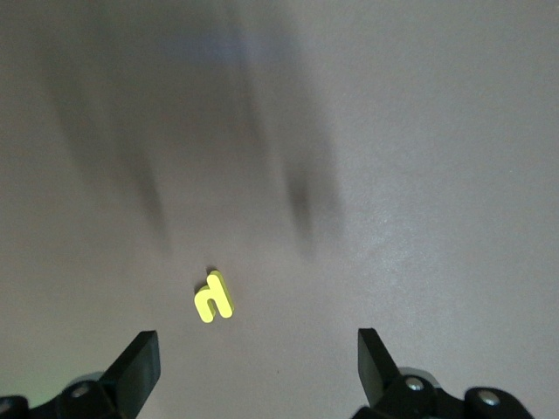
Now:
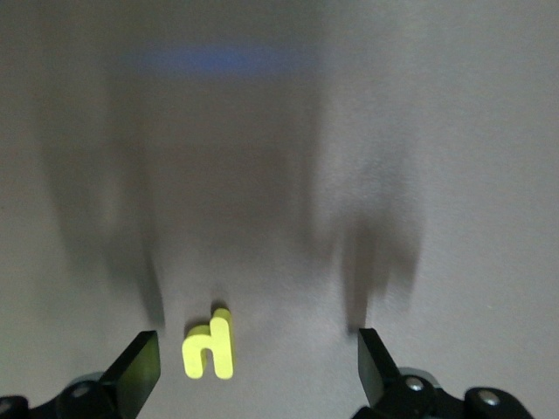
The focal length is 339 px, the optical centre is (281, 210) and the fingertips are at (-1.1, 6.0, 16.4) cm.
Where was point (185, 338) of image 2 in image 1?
[195, 294]
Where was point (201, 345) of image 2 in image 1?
[206, 297]
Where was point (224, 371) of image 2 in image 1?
[226, 312]
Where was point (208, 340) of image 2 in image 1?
[209, 293]
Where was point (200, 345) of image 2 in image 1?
[205, 297]
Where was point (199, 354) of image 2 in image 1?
[206, 304]
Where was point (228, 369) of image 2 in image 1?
[228, 310]
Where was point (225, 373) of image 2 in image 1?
[227, 313]
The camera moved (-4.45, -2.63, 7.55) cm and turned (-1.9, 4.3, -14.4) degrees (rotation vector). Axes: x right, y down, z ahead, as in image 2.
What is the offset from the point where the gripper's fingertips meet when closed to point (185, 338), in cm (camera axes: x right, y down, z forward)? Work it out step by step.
Same point in image 1: (195, 294)
Lens distortion: small
Without the rotation = (195, 294) rotated by (1.9, -4.3, 14.4) degrees = (151, 257)
Disparity in y = 257 - 338 = -81 px
Pixels from centre = 257 - 210 = 47 px
Depth = (focal length * move down - pixels from centre * move ahead) / disparity = (339 * (-2.63) - 47 * 7.55) / (-81) = (-891.57 - 354.85) / (-81) = -1246.42 / (-81) = 15.4 cm
Right of the camera = (x - centre x) * depth / focal length = (185 - 281) * 15.4 / 339 = -4.4 cm
Down from the camera = (y - centre y) * depth / focal length = (338 - 210) * 15.4 / 339 = 5.8 cm
Offset = (right, down, depth) - fingertips = (-4.4, 5.8, 15.4) - (-1.1, 6.0, 16.4) = (-3.3, -0.2, -1.0) cm
Is that point where the fingertips would close? maybe
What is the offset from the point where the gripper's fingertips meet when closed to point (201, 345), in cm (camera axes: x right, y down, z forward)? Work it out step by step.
Same point in image 1: (206, 297)
Lens distortion: small
Without the rotation = (206, 297) rotated by (1.9, -4.3, 14.4) degrees = (161, 262)
Disparity in y = 262 - 345 = -83 px
Pixels from centre = 262 - 210 = 52 px
Depth = (focal length * move down - pixels from centre * move ahead) / disparity = (339 * (-2.63) - 52 * 7.55) / (-83) = (-891.57 - 392.6) / (-83) = -1284.17 / (-83) = 15.5 cm
Right of the camera = (x - centre x) * depth / focal length = (201 - 281) * 15.5 / 339 = -3.7 cm
Down from the camera = (y - centre y) * depth / focal length = (345 - 210) * 15.5 / 339 = 6.2 cm
Offset = (right, down, depth) - fingertips = (-3.7, 6.2, 15.5) - (-1.1, 6.0, 16.4) = (-2.6, 0.2, -0.9) cm
Is that point where the fingertips would close? maybe
